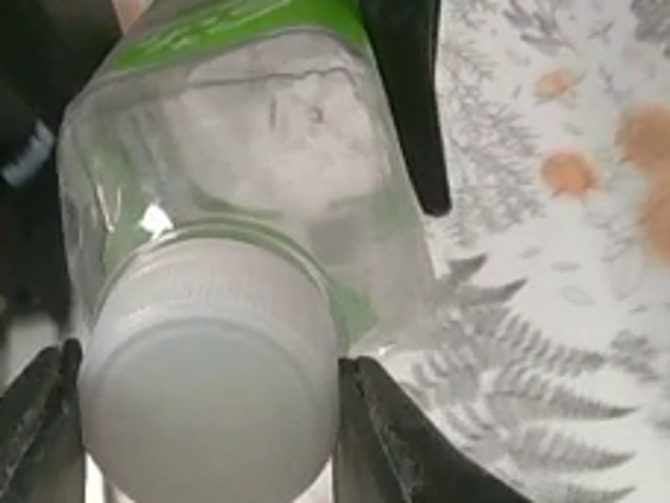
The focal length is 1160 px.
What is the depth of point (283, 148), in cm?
17.1
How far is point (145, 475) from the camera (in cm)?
13.7
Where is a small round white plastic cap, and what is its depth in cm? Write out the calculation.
Location: (213, 392)
Edge pixels: (80, 380), (336, 380)
Size in pixels = 336 - 80 = 256 px
Physical size ≈ 3.0 cm
Distance = focal length · physical size / size in pixels = 1160 · 3.0 / 256 = 13.6 cm
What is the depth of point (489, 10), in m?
0.538
